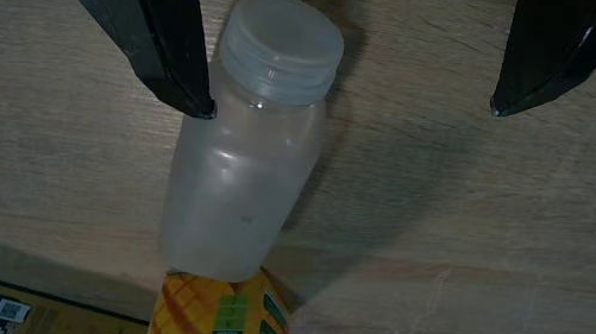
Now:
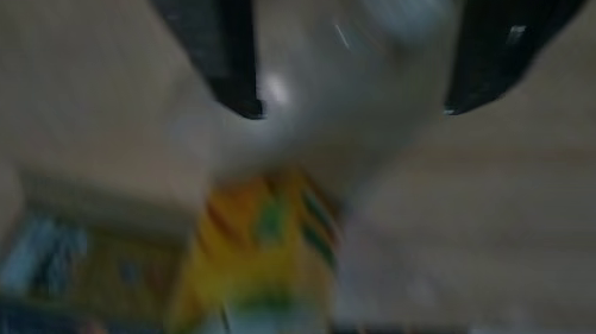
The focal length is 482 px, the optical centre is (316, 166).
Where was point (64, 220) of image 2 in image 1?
[3, 288]
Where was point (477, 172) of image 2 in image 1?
[426, 285]
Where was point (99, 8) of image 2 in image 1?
[94, 122]
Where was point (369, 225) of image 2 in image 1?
[319, 317]
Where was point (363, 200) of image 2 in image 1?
[317, 297]
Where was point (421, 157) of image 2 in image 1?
[378, 269]
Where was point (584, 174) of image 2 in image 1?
[517, 294]
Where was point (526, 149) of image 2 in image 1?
[471, 272]
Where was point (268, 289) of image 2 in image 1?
out of view
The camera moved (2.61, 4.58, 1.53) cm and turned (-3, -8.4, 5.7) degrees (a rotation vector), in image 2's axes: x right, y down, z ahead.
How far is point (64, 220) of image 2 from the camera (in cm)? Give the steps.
Match in image 1: (3, 288)
Lens distortion: small
With the camera's turn undone = (3, 288) rotated by (3, 8.4, -5.7) degrees = (109, 278)
Shift in y = 278 − 220 = 58 px
Pixels from centre = 278 − 166 = 112 px
Depth = (focal length × move down − pixels from centre × move ahead) / shift = (482 × 4.58 − 112 × 1.53) / 58 = (2207.56 − 171.36) / 58 = 2036.2 / 58 = 35.1 cm
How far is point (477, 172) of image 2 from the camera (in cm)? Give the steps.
Match in image 1: (426, 285)
Lens distortion: small
With the camera's turn undone = (426, 285) rotated by (3, 8.4, -5.7) degrees = (512, 248)
Shift in y = 248 − 172 = 76 px
Pixels from centre = 248 − 166 = 82 px
Depth = (focal length × move down − pixels from centre × move ahead) / shift = (482 × 4.58 − 82 × 1.53) / 76 = (2207.56 − 125.46) / 76 = 2082.1 / 76 = 27.4 cm
